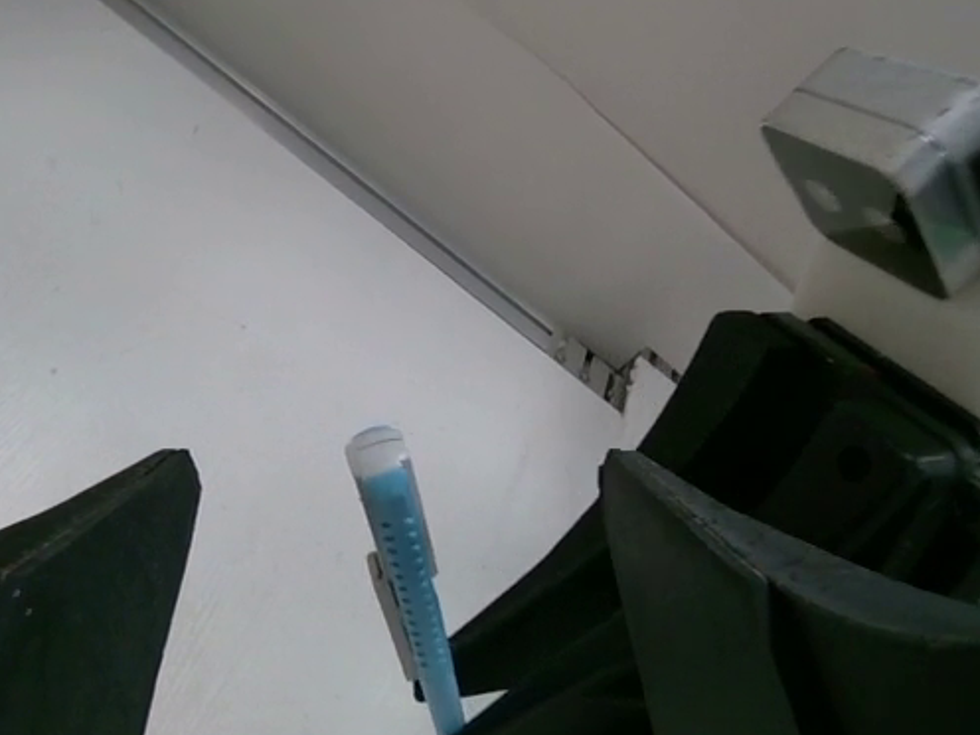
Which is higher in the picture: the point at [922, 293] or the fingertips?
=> the point at [922, 293]
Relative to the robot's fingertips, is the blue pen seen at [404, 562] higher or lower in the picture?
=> lower
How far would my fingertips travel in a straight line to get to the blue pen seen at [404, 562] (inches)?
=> 0.7 inches
